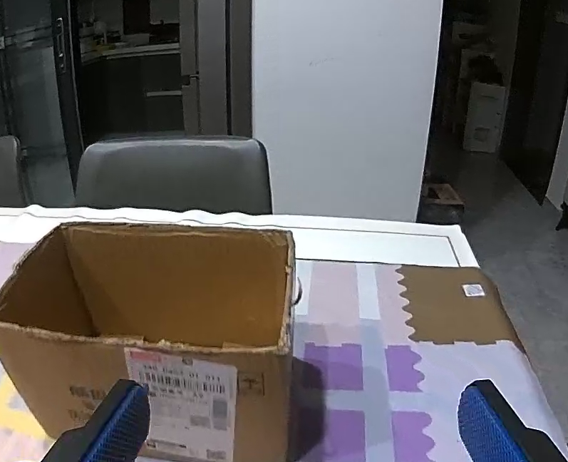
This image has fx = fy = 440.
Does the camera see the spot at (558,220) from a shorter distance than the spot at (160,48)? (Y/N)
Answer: Y
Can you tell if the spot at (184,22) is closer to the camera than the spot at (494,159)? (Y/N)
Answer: Y
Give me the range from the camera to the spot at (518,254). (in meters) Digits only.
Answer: 2.03
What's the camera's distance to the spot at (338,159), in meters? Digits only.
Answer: 1.49
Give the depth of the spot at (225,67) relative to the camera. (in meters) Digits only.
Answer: 1.49
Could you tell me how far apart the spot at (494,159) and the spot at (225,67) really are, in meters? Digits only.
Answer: 2.64
